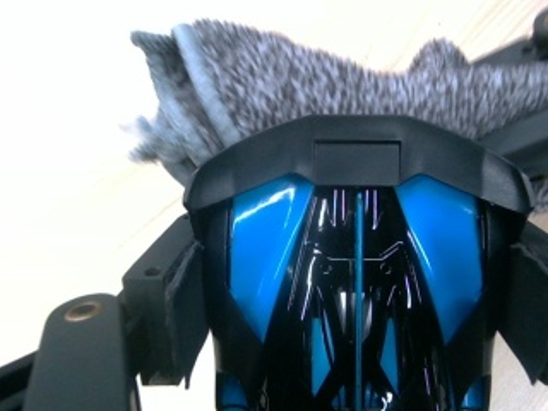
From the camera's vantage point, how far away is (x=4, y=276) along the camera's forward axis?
0.688ft

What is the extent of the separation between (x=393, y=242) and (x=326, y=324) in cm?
2.0

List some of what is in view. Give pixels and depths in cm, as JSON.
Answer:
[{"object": "cloth", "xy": [305, 81], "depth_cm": 9.6}]

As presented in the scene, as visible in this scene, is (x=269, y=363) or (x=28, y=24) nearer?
(x=269, y=363)

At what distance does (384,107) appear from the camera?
9.3 centimetres

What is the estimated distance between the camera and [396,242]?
2.77 inches

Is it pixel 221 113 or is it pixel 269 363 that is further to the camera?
pixel 221 113

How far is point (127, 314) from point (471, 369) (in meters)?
0.065

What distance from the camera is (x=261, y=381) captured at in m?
0.073

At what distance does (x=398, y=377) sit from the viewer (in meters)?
0.069

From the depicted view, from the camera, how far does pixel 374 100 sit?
93mm

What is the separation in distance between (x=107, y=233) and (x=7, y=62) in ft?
0.476

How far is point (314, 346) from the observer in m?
0.071

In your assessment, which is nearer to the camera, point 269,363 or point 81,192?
point 269,363

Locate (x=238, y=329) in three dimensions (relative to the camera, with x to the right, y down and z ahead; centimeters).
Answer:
(-0.7, 2.4, 7.4)

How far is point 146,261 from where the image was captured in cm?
7.1

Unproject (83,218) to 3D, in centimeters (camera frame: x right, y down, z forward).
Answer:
(-10.7, 0.7, 22.0)

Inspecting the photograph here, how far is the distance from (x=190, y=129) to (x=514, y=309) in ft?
0.289
